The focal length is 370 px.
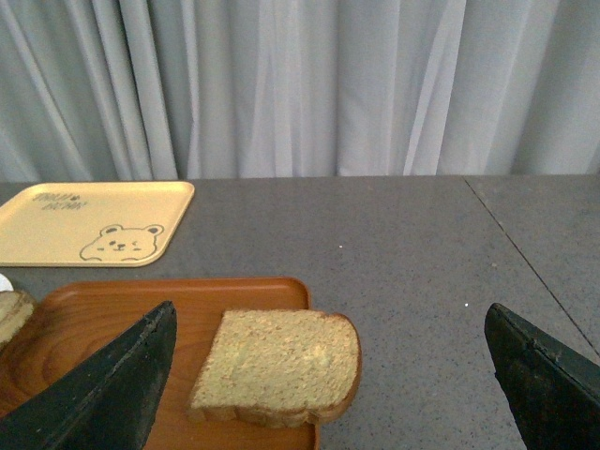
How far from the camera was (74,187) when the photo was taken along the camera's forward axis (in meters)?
0.672

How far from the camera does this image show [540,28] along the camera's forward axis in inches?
22.28

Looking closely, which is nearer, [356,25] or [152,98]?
[356,25]

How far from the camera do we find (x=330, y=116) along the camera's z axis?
644 millimetres

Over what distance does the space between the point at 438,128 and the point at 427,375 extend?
424 mm

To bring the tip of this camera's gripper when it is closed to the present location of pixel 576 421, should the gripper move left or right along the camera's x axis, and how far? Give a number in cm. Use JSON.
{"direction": "right", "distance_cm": 4.4}

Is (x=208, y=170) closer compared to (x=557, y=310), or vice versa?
(x=557, y=310)

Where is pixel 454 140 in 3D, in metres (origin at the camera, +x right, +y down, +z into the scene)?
(0.267, -0.155, 0.644)

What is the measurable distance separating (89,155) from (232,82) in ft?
1.014

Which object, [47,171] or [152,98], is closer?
[152,98]

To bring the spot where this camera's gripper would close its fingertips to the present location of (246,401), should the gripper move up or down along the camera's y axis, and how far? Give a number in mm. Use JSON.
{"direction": "down", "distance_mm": 119}

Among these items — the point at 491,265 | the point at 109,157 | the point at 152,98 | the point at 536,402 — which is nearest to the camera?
the point at 536,402

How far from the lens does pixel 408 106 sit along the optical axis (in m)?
0.604

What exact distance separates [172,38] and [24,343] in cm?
46.0

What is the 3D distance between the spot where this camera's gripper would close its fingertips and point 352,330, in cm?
26.3

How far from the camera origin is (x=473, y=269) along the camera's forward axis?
47.4 cm

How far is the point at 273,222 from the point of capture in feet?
1.874

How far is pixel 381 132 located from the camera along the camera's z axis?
0.626 m

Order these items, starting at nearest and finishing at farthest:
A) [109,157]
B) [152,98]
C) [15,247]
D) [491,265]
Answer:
1. [491,265]
2. [15,247]
3. [152,98]
4. [109,157]

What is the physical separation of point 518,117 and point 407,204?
0.264 meters

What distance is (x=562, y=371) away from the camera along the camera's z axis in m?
0.073

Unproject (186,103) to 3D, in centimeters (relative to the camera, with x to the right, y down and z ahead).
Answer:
(-19.2, -21.2, 62.7)

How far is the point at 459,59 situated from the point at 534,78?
0.156 meters

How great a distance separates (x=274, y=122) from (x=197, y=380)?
439 mm

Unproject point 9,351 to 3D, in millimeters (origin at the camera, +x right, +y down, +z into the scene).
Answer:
(-291, 122, 370)

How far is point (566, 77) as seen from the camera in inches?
23.40

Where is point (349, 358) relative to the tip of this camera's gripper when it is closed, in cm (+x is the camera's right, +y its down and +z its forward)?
(3.5, 9.0, 22.5)
